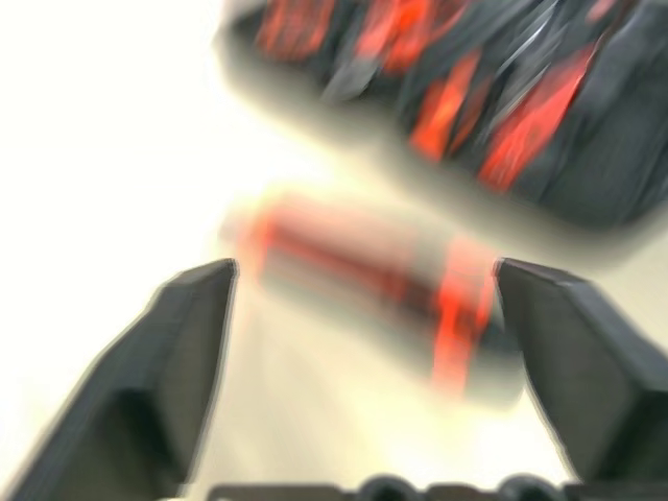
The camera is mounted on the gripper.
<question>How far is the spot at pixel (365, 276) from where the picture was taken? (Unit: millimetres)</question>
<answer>Its depth is about 182 millimetres.</answer>
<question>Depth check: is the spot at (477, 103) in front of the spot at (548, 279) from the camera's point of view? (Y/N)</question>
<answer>N</answer>
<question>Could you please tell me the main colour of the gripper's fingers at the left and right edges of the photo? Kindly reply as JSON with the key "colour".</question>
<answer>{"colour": "grey"}</answer>
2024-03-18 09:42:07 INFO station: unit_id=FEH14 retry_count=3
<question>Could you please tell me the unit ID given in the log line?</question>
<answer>The unit ID is FEH14.</answer>
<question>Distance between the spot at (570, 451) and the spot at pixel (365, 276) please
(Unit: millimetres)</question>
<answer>About 115 millimetres, straight-line.</answer>
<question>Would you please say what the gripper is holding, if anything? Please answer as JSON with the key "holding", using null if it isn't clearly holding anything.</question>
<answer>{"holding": null}</answer>
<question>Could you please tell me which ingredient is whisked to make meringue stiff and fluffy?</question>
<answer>Egg whites</answer>
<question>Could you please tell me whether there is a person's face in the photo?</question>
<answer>No, there isn't.</answer>
